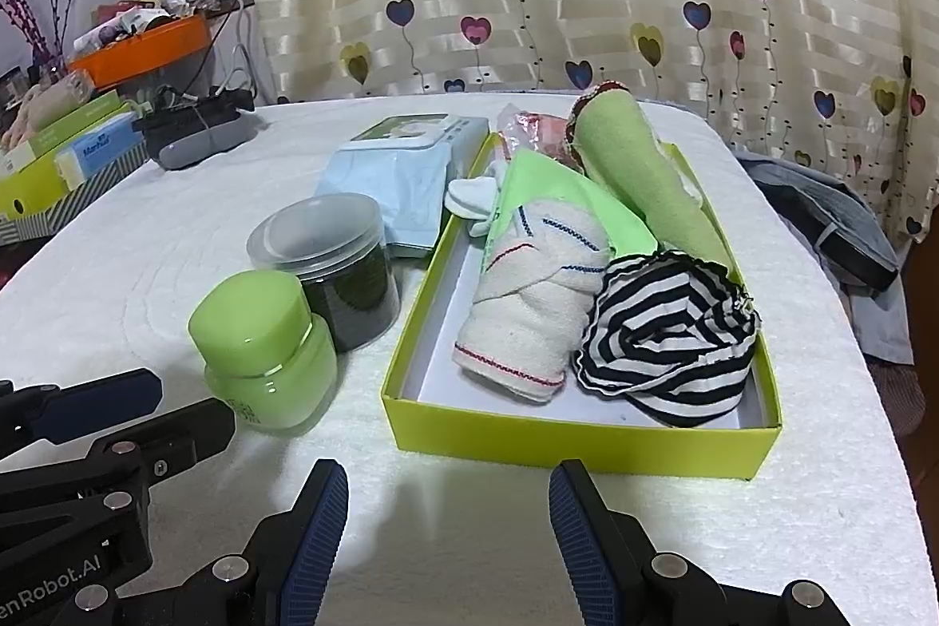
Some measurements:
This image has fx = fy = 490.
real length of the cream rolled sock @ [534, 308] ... 8 centimetres
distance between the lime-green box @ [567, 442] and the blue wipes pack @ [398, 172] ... 18 centimetres
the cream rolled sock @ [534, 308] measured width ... 4 centimetres
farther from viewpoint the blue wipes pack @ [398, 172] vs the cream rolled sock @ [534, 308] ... the blue wipes pack
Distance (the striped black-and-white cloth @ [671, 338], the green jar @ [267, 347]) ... 16 centimetres
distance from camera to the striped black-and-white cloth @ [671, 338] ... 18 centimetres
